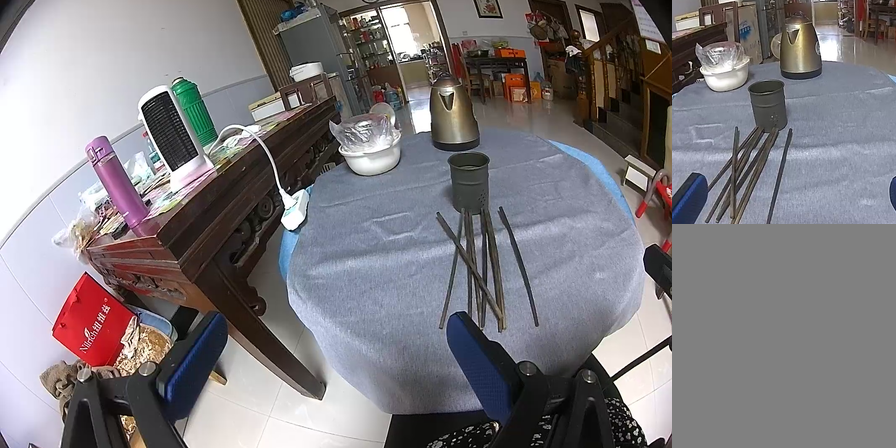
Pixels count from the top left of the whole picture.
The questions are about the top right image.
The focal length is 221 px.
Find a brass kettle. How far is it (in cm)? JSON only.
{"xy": [800, 51], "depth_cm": 74.2}
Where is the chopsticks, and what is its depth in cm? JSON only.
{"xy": [745, 173], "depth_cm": 39.1}
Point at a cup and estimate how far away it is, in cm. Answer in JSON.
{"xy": [768, 107], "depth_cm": 47.4}
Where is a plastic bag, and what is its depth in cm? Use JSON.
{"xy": [723, 54], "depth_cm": 68.8}
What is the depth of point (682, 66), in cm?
82.0
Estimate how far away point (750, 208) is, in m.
0.33
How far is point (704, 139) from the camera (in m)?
0.50
